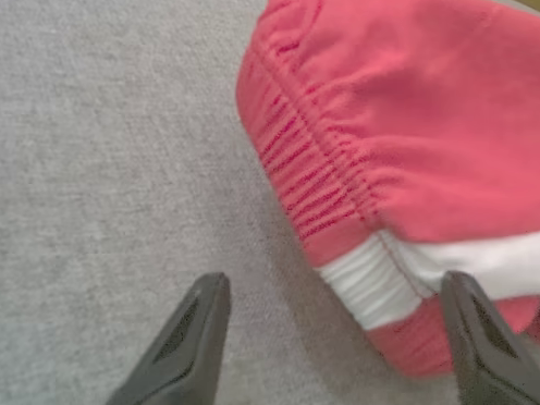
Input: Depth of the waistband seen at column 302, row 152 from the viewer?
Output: Around 11 cm
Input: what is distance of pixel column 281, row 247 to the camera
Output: Around 14 cm
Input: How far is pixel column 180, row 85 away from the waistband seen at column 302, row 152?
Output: Around 7 cm
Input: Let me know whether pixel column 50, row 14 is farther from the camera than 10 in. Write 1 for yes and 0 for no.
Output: 0
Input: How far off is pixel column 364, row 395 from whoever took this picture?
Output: Around 12 cm
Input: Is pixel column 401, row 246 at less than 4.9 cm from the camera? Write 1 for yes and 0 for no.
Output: 0
